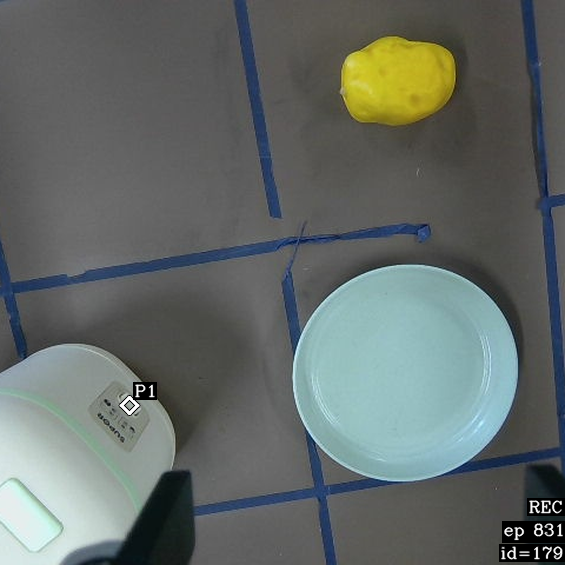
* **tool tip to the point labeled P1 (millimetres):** 309
